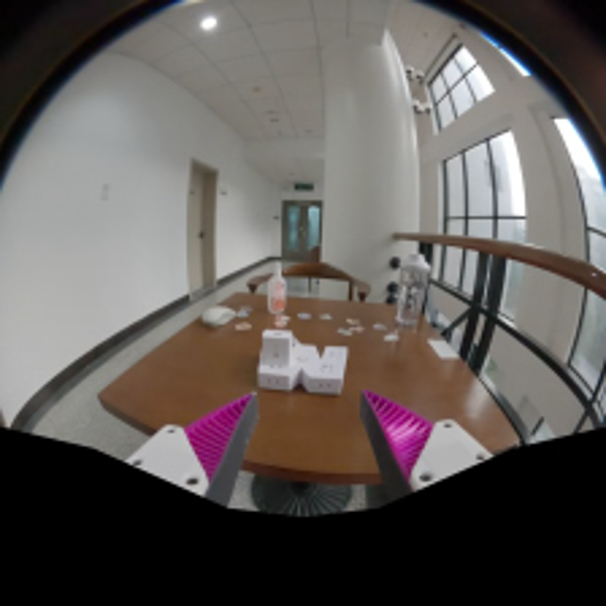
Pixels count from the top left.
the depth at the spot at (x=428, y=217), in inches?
approximately 231.5 in
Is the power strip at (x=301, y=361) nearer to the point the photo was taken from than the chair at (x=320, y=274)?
yep
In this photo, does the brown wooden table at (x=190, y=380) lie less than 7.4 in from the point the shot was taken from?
nope
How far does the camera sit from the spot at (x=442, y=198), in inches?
approximately 212.6 in
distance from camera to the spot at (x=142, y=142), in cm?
approximately 153.2 cm
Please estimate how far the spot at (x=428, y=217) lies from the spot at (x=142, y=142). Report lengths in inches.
approximately 272.2 in
